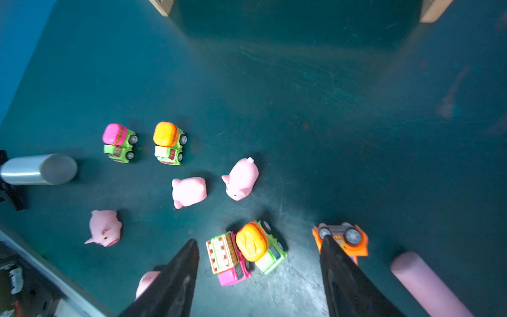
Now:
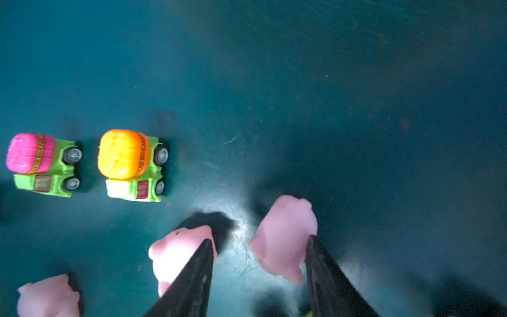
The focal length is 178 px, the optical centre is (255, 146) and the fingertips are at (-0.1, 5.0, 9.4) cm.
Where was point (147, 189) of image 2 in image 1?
[174, 155]
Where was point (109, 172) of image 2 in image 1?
[159, 141]
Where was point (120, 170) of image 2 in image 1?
[164, 140]
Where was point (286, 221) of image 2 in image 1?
[240, 167]
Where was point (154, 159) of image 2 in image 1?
[179, 141]
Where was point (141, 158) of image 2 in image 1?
[174, 137]
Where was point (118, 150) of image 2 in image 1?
[164, 130]
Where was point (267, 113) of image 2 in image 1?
[240, 120]
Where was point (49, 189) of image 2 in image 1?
[119, 155]
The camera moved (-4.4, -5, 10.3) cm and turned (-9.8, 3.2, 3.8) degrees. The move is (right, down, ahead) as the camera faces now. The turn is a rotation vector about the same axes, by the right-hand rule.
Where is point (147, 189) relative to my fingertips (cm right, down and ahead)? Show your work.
In image 1: (174, 155)
Lens distortion: small
Without the rotation = (174, 155) rotated by (9.8, -3.2, -3.8) degrees = (161, 130)
Disparity in y = 130 - 189 = -59 px
Pixels from centre = 130 - 146 = -16 px
Depth = (focal length × move down - pixels from centre × move ahead) / disparity = (178 × (-5) - (-16) × 10.3) / (-59) = (-890 - (-164.8)) / (-59) = -725.2 / (-59) = 12.3 cm
Right of the camera ≈ -7.5 cm
Down from the camera ≈ 2.8 cm
From the fingertips = (right, down, depth) - fingertips = (-7.5, 2.8, 12.3) - (-0.1, 5.0, 9.4) = (-7.4, -2.2, 2.9) cm
Between the fingers? no
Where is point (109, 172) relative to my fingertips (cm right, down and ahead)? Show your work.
In image 1: (159, 141)
Lens distortion: small
Without the rotation = (159, 141) rotated by (9.8, -3.2, -3.8) degrees = (143, 117)
Disparity in y = 117 - 172 = -55 px
Pixels from centre = 117 - 146 = -29 px
Depth = (focal length × move down - pixels from centre × move ahead) / disparity = (178 × (-5) - (-29) × 10.3) / (-55) = (-890 - (-298.7)) / (-55) = -591.3 / (-55) = 10.8 cm
Right of the camera = (x - centre x) × depth / focal length = (109 - 255) × 10.8 / 178 = -8.9 cm
Down from the camera = (y - centre y) × depth / focal length = (172 - 146) × 10.8 / 178 = 1.6 cm
From the fingertips = (right, down, depth) - fingertips = (-8.9, 1.6, 10.8) - (-0.1, 5.0, 9.4) = (-8.8, -3.4, 1.4) cm
Between the fingers? no
